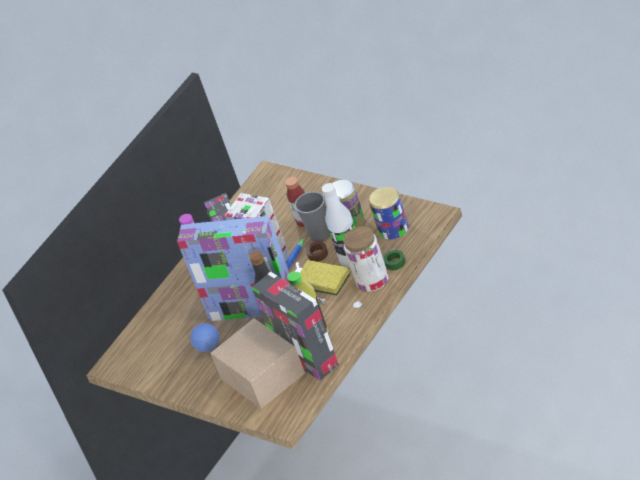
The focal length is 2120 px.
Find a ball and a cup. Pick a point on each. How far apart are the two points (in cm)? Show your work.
Ball: pixel (204, 337), depth ≈ 485.3 cm
Cup: pixel (313, 215), depth ≈ 500.2 cm
Gap in the image plane ≈ 37.5 cm
Depth gap = 500.2 − 485.3 = 14.9 cm
Total distance = √(gap in the image plane² + depth gap²) = √(37.5² + 14.9²) = 40.4 cm
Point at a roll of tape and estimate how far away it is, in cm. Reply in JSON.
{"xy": [318, 255], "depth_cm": 501.4}
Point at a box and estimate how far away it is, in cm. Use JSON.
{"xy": [229, 263], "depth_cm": 482.6}
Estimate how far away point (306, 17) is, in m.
7.05
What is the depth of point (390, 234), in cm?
500.1
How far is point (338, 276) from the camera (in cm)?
493.6
